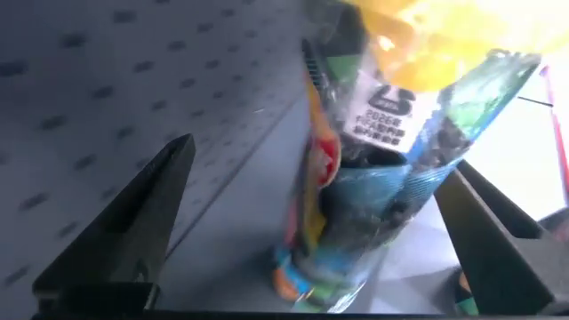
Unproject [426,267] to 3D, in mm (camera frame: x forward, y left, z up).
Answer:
(233, -109, -83)

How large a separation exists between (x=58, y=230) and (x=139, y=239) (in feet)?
0.303

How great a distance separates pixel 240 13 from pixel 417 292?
0.793 feet

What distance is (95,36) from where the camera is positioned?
0.123 meters

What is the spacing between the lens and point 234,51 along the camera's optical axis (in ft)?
0.721

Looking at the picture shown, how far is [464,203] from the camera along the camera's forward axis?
0.095 metres

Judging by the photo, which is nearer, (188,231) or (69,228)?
(69,228)

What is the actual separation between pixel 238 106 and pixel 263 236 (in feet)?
0.365

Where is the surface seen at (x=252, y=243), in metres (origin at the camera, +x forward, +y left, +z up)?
(0.239, 0.029, -0.066)

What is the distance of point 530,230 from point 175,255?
222 mm

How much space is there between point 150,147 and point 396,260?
20.0 cm

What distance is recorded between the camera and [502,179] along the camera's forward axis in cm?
30.3

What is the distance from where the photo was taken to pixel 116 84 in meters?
0.139

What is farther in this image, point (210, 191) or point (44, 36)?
point (210, 191)

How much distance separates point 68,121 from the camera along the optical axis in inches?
4.93

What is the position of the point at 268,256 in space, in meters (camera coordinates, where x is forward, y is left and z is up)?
(0.232, 0.016, -0.075)

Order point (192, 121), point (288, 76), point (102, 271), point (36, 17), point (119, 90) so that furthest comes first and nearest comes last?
point (288, 76) → point (192, 121) → point (119, 90) → point (36, 17) → point (102, 271)

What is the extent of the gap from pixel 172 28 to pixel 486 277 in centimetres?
17.7

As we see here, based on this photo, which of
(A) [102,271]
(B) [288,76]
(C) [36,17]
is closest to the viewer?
(A) [102,271]

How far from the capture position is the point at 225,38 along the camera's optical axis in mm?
205

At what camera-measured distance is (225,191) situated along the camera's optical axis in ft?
0.889

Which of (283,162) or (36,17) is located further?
(283,162)

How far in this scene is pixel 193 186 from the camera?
228 mm
